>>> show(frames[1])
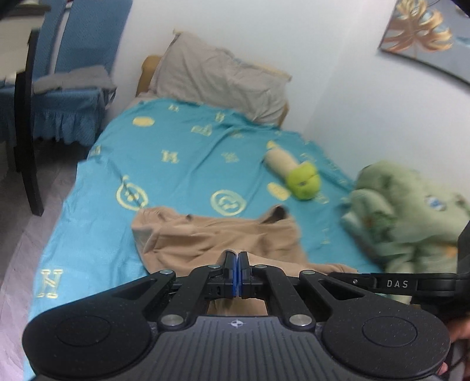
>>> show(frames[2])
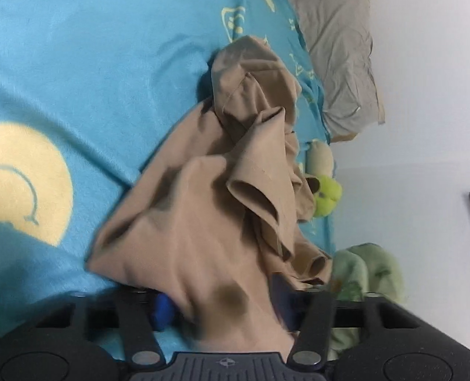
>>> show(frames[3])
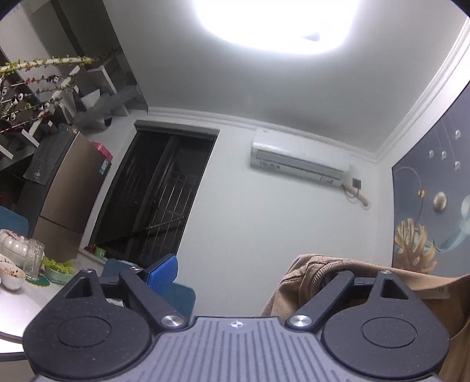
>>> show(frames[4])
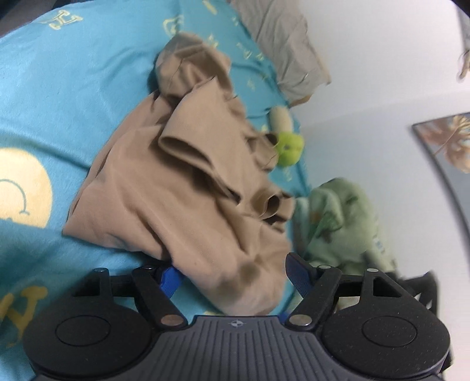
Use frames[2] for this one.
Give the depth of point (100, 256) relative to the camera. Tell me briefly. Approximately 0.110 meters.
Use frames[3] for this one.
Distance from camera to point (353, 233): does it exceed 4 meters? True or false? False.
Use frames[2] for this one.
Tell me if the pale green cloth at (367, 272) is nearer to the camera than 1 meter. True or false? True.
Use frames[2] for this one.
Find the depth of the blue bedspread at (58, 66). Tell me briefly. I'd say 0.116 meters.
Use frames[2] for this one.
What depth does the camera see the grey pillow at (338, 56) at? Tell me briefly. That's 0.928 meters.
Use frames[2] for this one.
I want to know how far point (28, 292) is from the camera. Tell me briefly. Depth: 0.085 meters.
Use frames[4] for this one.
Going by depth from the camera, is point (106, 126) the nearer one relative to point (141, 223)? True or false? False.
